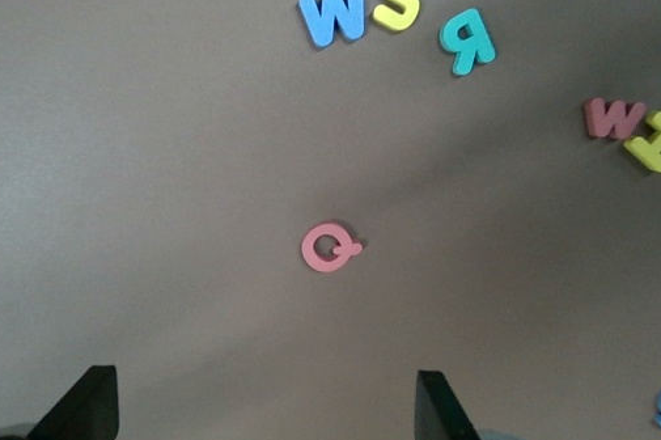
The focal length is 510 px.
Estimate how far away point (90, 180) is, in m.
0.324
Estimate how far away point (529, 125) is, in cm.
32.8
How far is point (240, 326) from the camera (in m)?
0.348
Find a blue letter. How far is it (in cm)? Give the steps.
Pixel: (320, 15)
Opposite edges: (305, 23), (364, 9)
Apparent size = √((364 - 305)² + (23 - 9)²) = 61 px
Actual size ≈ 3.6 cm
Depth = focal length · actual size / apparent size = 510 · 3.6 / 61 = 30.1 cm
